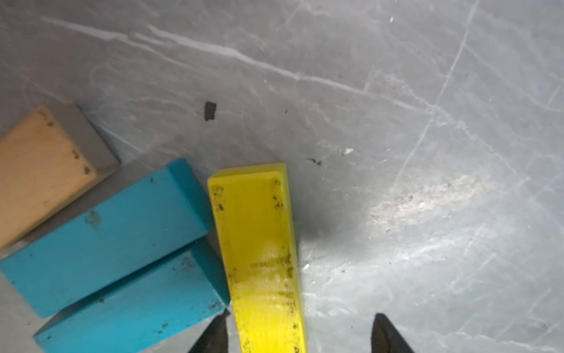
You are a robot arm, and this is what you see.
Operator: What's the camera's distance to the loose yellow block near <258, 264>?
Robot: ~0.111 m
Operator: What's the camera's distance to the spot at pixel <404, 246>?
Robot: ~0.118 m
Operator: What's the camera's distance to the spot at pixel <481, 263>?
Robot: ~0.116 m
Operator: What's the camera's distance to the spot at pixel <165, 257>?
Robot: ~0.118 m
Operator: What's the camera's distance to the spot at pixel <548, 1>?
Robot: ~0.088 m
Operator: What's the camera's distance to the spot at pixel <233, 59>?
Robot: ~0.105 m
